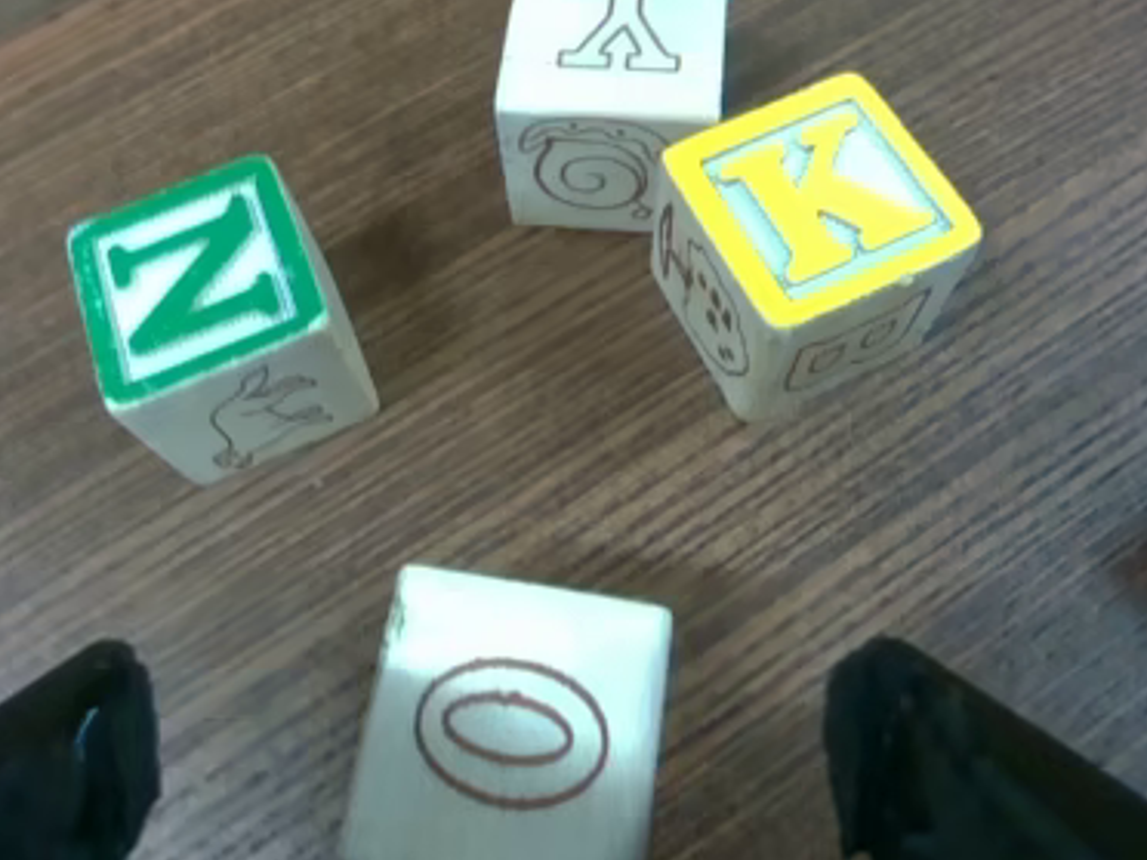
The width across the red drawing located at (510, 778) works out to 2 centimetres.
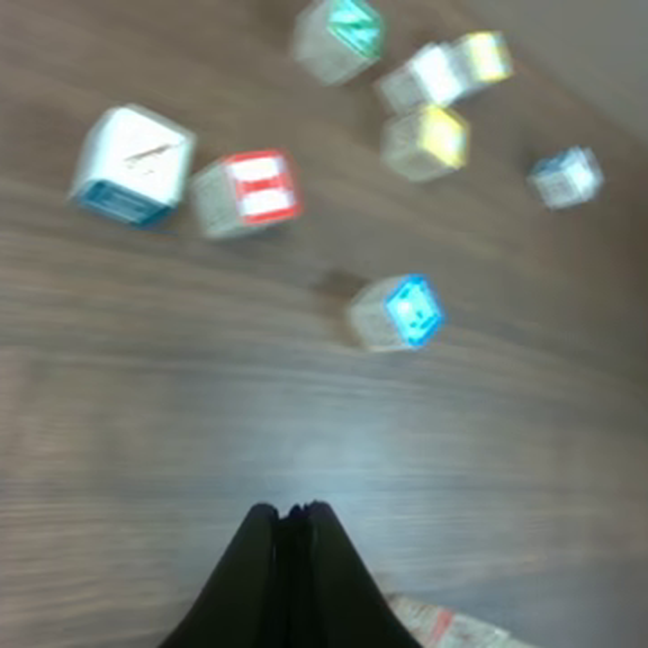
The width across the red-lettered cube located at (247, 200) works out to 3 centimetres.
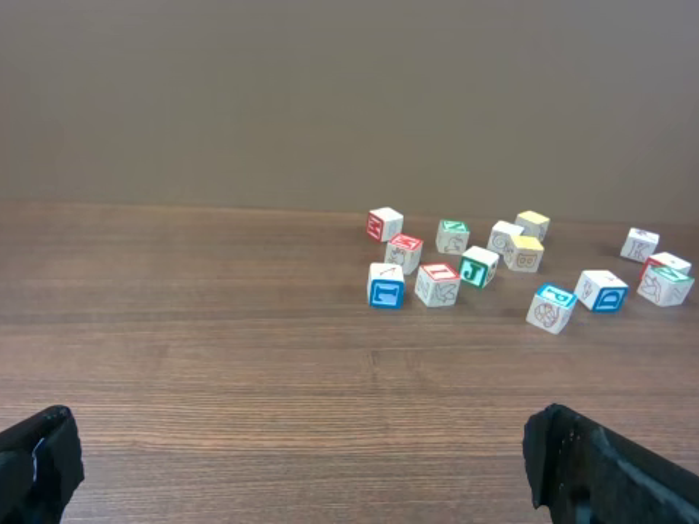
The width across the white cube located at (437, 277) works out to 4 centimetres.
